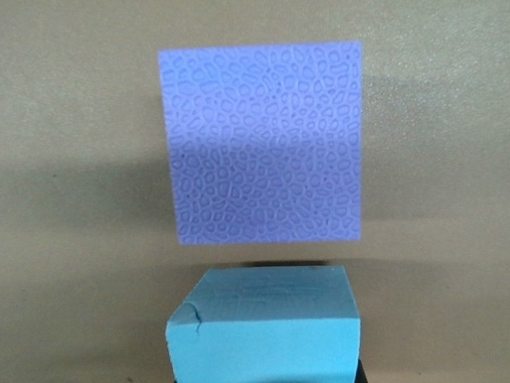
Q: Does the purple block located at 263,118 have a width below 9 cm?
A: Yes.
Q: The blue block located at 263,339 won't move. To reach it, does the purple block located at 263,118 go up or down in the image?
A: down
